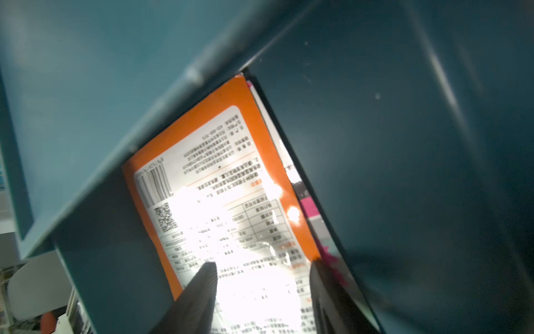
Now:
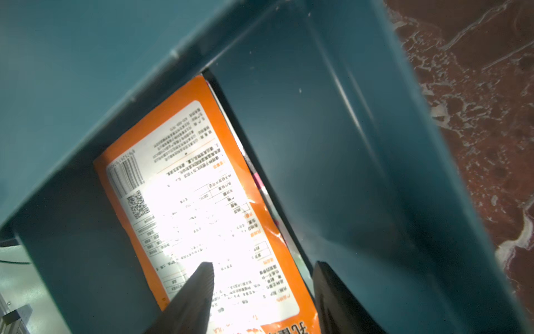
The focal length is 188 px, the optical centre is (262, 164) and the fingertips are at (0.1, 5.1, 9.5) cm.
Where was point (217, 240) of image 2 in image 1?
[252, 267]
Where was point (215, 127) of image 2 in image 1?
[256, 138]
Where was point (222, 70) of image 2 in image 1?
[267, 68]
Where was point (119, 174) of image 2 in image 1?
[146, 182]
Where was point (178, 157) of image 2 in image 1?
[210, 171]
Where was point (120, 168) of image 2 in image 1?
[148, 177]
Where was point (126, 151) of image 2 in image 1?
[154, 159]
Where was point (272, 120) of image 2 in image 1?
[328, 132]
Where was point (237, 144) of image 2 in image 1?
[282, 160]
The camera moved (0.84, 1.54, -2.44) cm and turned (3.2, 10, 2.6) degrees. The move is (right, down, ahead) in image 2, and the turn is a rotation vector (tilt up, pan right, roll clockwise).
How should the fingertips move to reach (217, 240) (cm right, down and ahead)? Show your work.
In image 1: (252, 267)
Lens distortion: small
Without the rotation = (252, 267) rotated by (-3.2, -10, -2.6) degrees = (223, 285)
Shift in y = 285 - 240 = 45 px
Pixels from centre = 285 - 164 = 121 px
Depth = (focal length * move down - pixels from centre * move ahead) / shift = (188 * 1.54 - 121 * (-2.44)) / 45 = (289.52 - (-295.24)) / 45 = 584.76 / 45 = 13.0 cm
Right of the camera: about -3.1 cm
Down from the camera: about 4.9 cm
From the fingertips = (right, down, depth) - fingertips = (-3.1, 4.9, 13.0) - (0.1, 5.1, 9.5) = (-3.2, -0.2, 3.5) cm
If I closed now, would that point be between the fingertips? no
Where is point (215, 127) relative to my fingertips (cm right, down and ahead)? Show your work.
In image 1: (256, 138)
Lens distortion: small
Without the rotation = (256, 138) rotated by (-3.2, -10, -2.6) degrees = (222, 149)
Shift in y = 149 - 127 = 22 px
Pixels from centre = 149 - 164 = -15 px
Depth = (focal length * move down - pixels from centre * move ahead) / shift = (188 * 1.54 - (-15) * (-2.44)) / 22 = (289.52 - 36.6) / 22 = 252.92 / 22 = 11.5 cm
Right of the camera: about -2.8 cm
Down from the camera: about -2.1 cm
From the fingertips = (right, down, depth) - fingertips = (-2.8, -2.1, 11.5) - (0.1, 5.1, 9.5) = (-2.9, -7.2, 2.0) cm
If I closed now, would that point be between the fingertips? no
